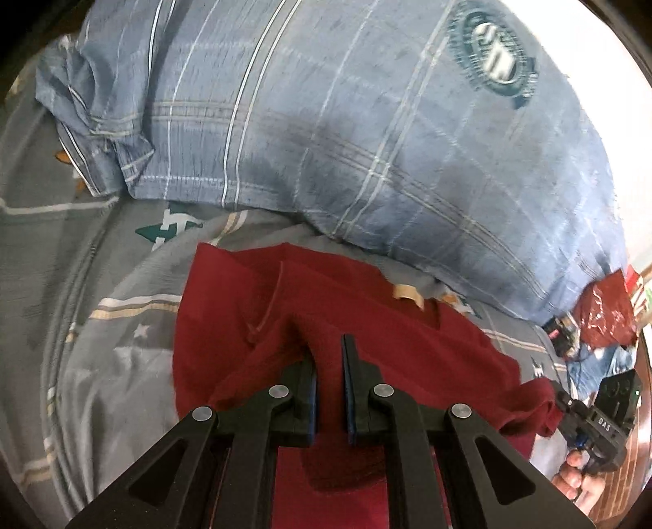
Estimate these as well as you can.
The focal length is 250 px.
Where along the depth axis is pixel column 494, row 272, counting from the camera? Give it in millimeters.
approximately 379 millimeters

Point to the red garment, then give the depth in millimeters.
column 367, row 326, 207 millimeters

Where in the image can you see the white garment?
white garment not found

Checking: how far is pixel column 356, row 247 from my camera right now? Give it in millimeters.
approximately 336 millimeters

